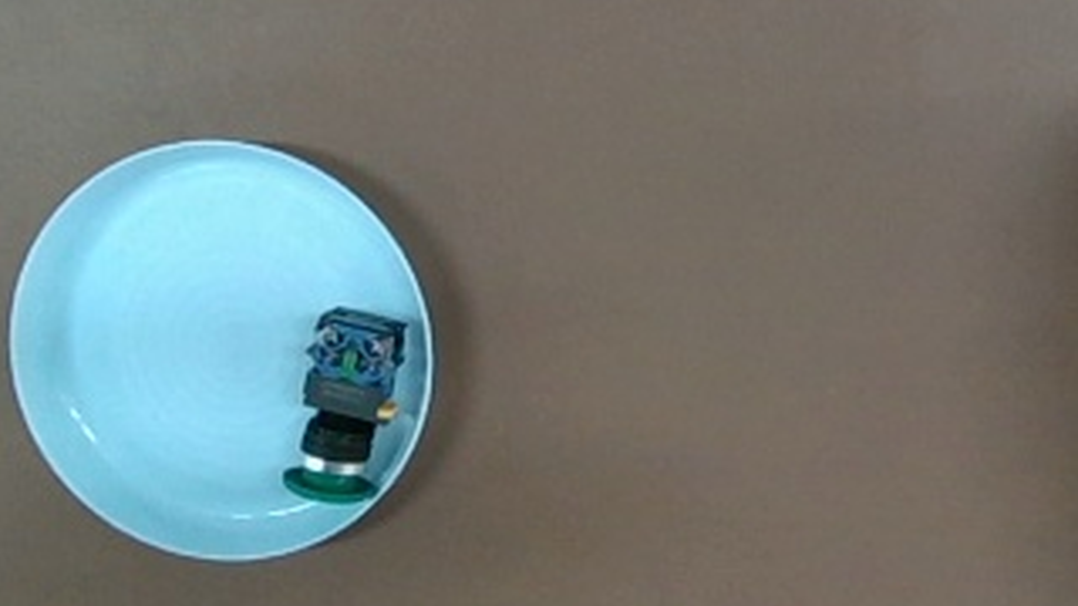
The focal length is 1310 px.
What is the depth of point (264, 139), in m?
0.564
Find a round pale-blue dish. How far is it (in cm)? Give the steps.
Position in the image: (146, 405)
Opposite edges: (11, 351), (432, 351)
Span in the image = 432 - 11 = 421 px
Actual span: about 18.3 cm
Distance = focal length * actual span / span in the image = 1310 * 18.3 / 421 = 56.9 cm
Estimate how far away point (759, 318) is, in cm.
56.3
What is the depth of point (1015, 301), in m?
0.558
